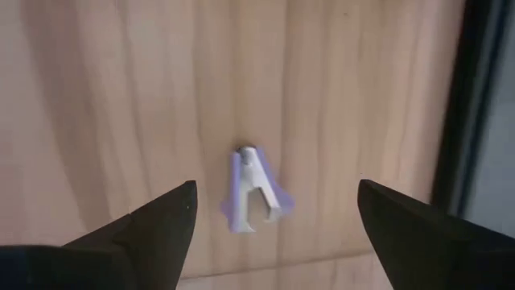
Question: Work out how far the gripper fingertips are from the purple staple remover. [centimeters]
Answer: 6

